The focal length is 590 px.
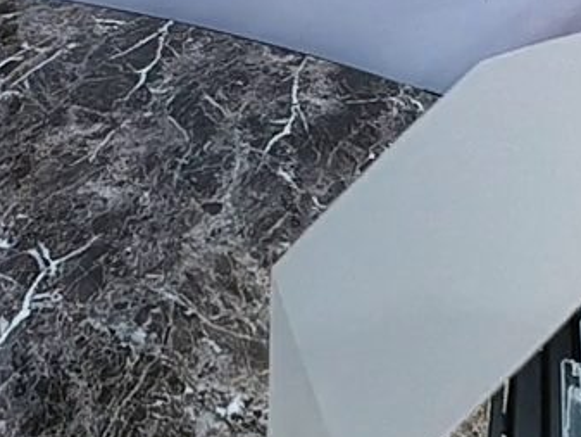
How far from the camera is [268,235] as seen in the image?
0.461m

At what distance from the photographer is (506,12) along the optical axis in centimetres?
65.0

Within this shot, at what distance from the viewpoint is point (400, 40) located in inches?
28.14

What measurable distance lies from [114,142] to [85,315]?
0.615 ft

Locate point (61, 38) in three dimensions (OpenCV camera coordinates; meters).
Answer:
(-0.265, -0.212, 0.636)

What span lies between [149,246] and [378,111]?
0.991 ft

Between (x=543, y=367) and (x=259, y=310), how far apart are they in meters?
0.220

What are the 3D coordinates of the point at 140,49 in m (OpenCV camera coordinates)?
(-0.168, -0.192, 0.637)

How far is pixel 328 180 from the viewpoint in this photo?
523 mm

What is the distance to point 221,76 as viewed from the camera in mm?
617

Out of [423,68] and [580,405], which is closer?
[580,405]

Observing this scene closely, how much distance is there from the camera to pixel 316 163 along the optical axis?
53.7 centimetres

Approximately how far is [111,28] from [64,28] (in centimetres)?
5.7

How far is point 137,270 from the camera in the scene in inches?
16.43

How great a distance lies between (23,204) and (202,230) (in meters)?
0.149

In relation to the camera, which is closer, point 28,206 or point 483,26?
point 28,206

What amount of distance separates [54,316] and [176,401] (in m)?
0.106

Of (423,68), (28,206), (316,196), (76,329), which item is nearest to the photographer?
(76,329)

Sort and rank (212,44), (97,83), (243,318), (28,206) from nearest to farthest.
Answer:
(243,318), (28,206), (97,83), (212,44)

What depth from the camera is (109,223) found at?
0.445 meters

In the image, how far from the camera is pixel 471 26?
67.6cm

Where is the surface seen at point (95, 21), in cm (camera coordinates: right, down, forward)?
(-23.8, -24.4, 67.5)

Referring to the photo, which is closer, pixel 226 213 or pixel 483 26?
pixel 226 213
